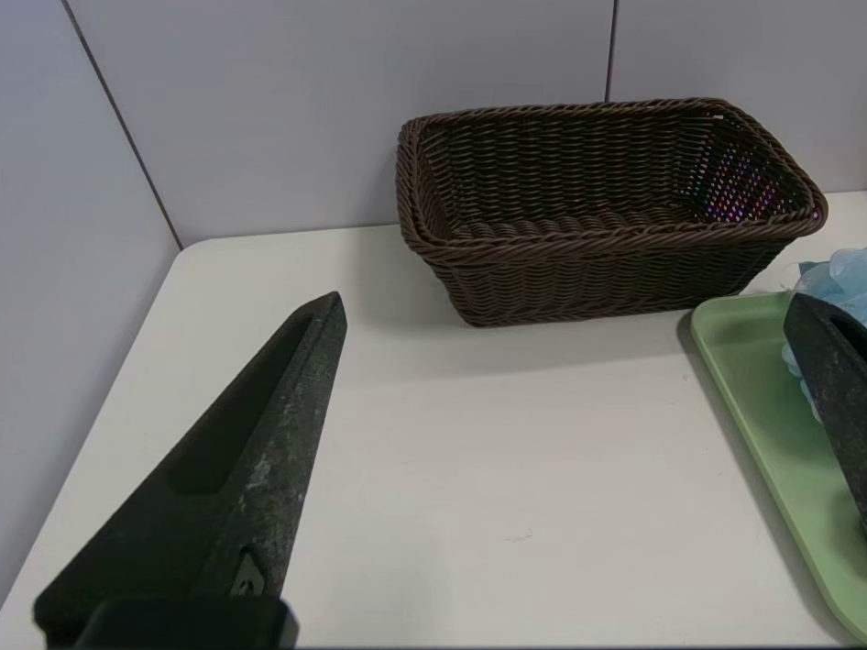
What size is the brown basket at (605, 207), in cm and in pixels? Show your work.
Actual size ~ 29.3 cm
Opposite edges: (399, 224), (821, 193)
Size in the image = sqrt((821 - 399)**2 + (224 - 193)**2) = 423 px
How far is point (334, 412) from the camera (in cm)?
40.5
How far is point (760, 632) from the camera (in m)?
0.294
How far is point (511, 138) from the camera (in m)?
0.518
